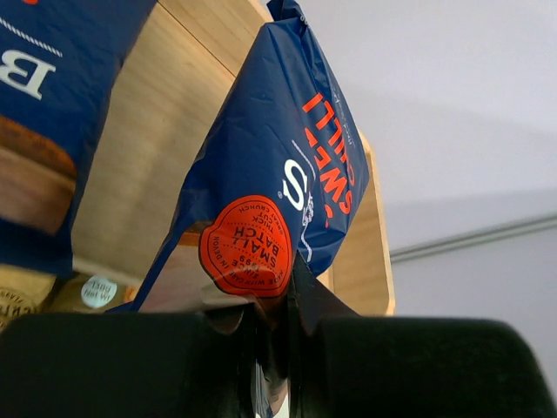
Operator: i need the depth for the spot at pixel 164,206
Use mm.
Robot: 188mm.
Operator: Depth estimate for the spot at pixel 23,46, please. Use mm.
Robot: 126mm.
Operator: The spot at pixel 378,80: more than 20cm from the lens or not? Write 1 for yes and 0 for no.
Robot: 1
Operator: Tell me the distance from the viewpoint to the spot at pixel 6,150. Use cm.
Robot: 11.2cm.
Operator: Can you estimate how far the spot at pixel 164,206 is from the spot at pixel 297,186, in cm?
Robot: 10.1cm.
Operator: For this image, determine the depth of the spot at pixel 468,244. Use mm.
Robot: 893mm.
